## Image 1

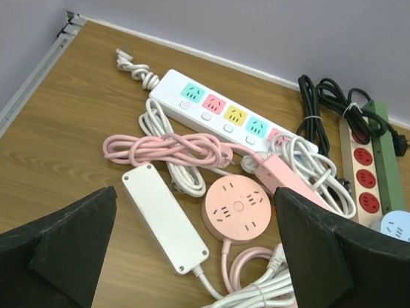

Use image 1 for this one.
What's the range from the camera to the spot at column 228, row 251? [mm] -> About 397mm from the camera.
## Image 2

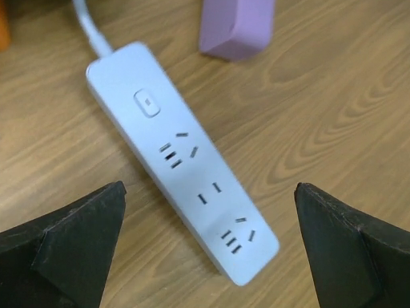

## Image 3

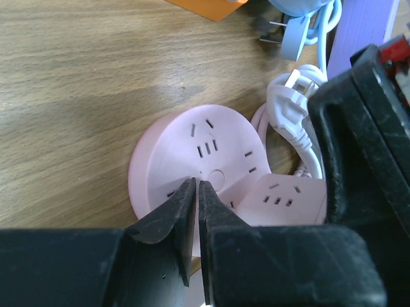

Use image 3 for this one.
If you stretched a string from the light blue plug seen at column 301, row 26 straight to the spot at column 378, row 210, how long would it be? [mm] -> About 180mm apart.
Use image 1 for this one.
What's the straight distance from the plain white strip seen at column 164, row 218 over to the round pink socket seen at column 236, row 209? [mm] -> My estimate is 104mm.
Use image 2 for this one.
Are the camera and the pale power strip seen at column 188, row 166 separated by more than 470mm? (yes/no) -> No
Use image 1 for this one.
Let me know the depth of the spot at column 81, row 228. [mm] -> Around 110mm.
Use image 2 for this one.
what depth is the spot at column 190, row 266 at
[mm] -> It's about 224mm away.
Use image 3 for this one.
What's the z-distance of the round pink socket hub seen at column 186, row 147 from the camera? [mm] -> About 154mm from the camera.
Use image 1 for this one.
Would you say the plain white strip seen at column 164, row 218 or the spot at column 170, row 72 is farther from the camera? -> The spot at column 170, row 72 lies farther out.
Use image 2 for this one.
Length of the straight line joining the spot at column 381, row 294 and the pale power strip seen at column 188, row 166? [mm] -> Just about 146mm.
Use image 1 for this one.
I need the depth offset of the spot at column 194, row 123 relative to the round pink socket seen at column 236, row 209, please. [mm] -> 66mm.
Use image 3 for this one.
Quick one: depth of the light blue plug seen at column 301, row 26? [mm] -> 200mm, roughly.
